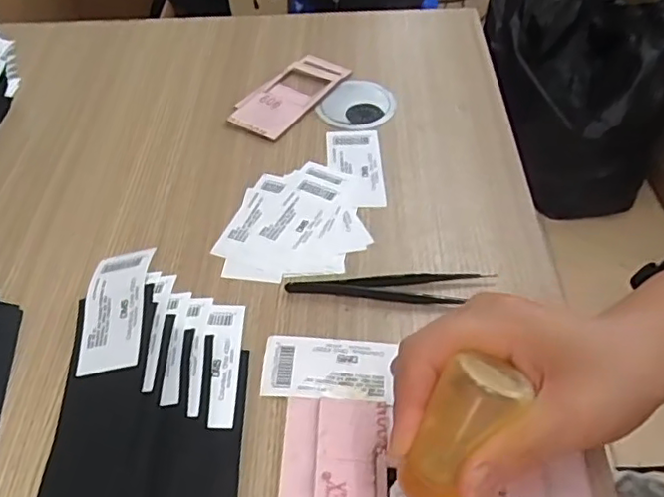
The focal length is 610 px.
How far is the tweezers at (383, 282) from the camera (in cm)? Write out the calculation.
Opposite edges: (285, 289), (495, 274)
Actual size parallel to the image plane ≈ 13.0 cm
Size in the image = sqrt((495 - 285)^2 + (289 - 274)^2) = 211 px
Distance from the camera = focal length * actual size / size in the image = 610 * 13.0 / 211 = 37.6 cm
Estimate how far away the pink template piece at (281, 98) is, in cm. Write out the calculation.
Opposite edges: (227, 121), (351, 71)
Actual size parallel to the image plane ≈ 11.4 cm
Size in the image = sqrt((351 - 227)^2 + (121 - 71)^2) = 134 px
Distance from the camera = focal length * actual size / size in the image = 610 * 11.4 / 134 = 51.9 cm
